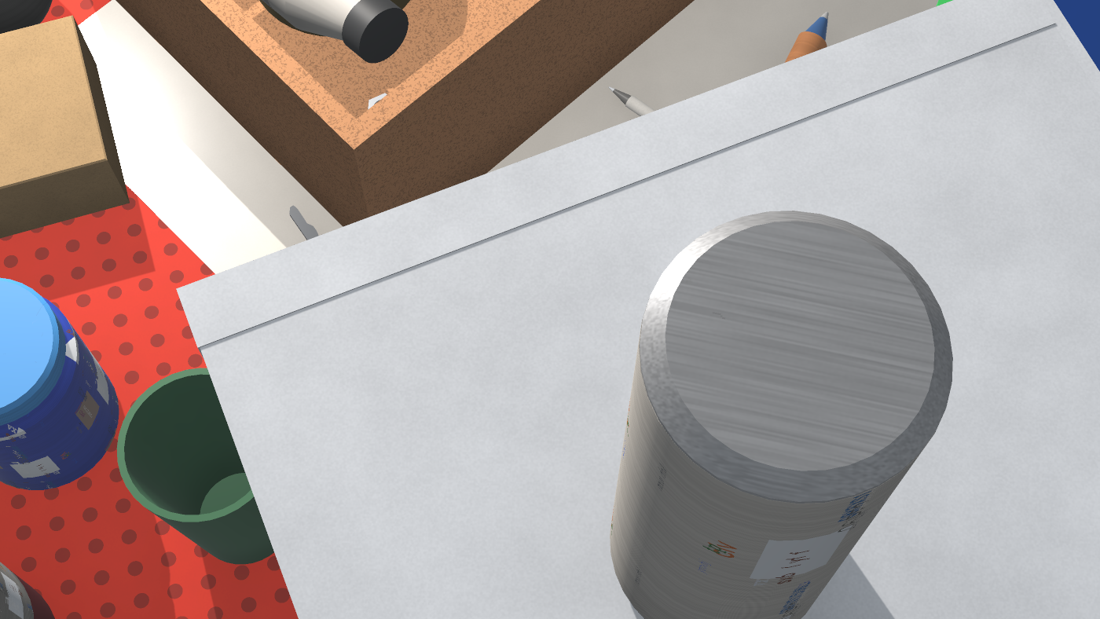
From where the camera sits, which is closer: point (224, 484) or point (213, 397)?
point (213, 397)

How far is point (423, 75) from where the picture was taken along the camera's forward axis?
0.72m

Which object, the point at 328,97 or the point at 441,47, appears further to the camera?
the point at 441,47

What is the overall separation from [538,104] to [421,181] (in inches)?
3.21

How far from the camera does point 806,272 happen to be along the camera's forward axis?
271mm

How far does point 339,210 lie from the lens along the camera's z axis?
804 mm

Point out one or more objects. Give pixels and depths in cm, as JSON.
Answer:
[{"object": "cup", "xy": [192, 467], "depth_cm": 73.6}]

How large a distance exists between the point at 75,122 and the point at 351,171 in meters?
0.16

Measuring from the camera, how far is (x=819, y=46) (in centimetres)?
85.0

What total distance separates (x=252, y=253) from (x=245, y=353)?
41.7cm

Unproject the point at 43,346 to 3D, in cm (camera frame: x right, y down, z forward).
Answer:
(-21.8, 1.6, 68.6)

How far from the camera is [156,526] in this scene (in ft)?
2.50

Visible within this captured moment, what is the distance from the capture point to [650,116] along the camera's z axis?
1.429 ft

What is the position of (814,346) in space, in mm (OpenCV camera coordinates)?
(44, 6, 265)

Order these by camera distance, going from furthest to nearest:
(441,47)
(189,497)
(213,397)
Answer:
(441,47)
(189,497)
(213,397)

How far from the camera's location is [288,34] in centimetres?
86.5

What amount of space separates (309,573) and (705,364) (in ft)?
0.52

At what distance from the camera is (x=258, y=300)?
0.41 m
